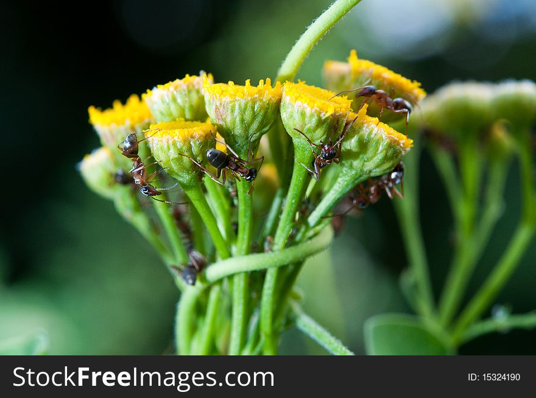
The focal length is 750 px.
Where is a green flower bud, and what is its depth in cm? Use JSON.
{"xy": [363, 157], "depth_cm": 7.5}
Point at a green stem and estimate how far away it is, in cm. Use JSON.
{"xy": [279, 245], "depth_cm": 7.4}
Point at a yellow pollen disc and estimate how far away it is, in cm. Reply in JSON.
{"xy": [243, 90], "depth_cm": 7.3}
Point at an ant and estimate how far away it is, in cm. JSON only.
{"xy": [228, 165], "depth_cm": 7.5}
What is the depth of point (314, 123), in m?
0.07
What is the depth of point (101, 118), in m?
0.09
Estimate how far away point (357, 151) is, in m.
0.07
